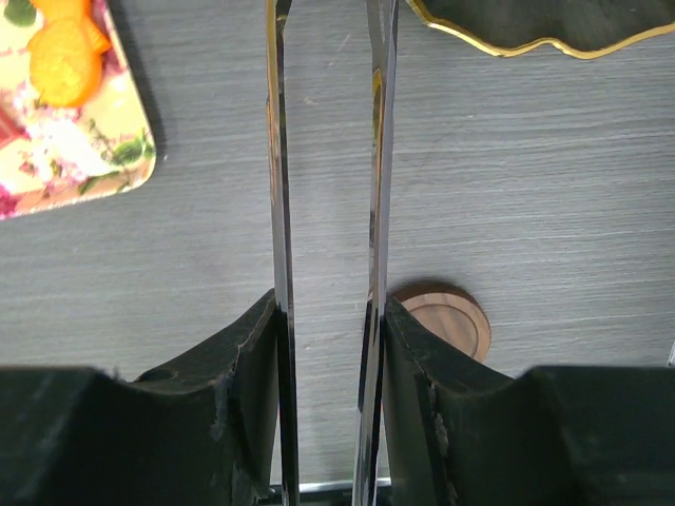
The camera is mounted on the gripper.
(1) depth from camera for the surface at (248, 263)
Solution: Approximately 0.283 m
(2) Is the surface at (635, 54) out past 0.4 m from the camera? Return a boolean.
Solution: False
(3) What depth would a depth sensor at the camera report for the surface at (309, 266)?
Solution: Approximately 0.286 m
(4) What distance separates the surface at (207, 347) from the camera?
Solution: Approximately 0.093 m
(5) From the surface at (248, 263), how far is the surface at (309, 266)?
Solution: Approximately 0.042 m
